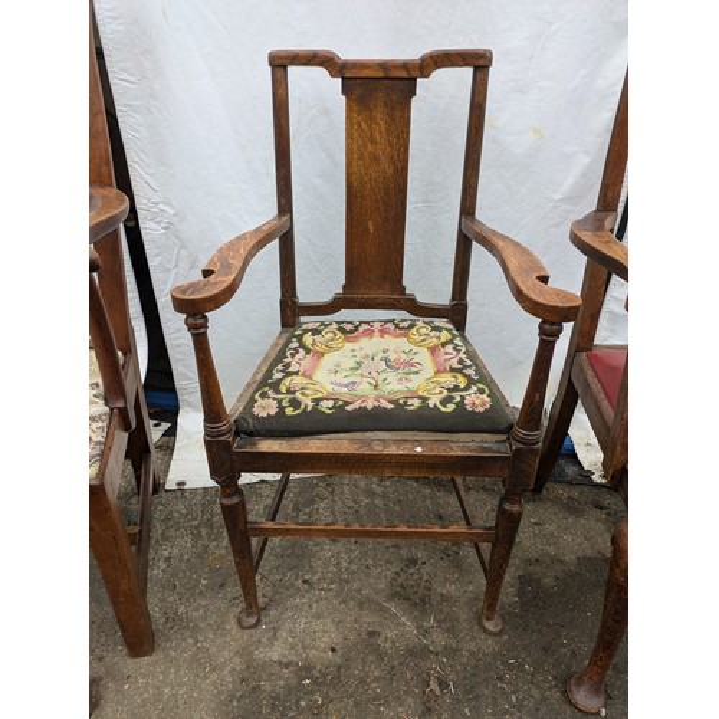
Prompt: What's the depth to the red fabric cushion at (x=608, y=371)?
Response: 1.505 metres

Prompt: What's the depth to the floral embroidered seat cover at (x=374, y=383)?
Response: 1.406 metres

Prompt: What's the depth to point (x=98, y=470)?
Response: 1.249 metres

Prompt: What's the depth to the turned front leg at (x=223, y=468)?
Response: 1.302 metres

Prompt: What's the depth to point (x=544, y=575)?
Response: 1.672 metres

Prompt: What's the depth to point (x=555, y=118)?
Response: 1.780 metres

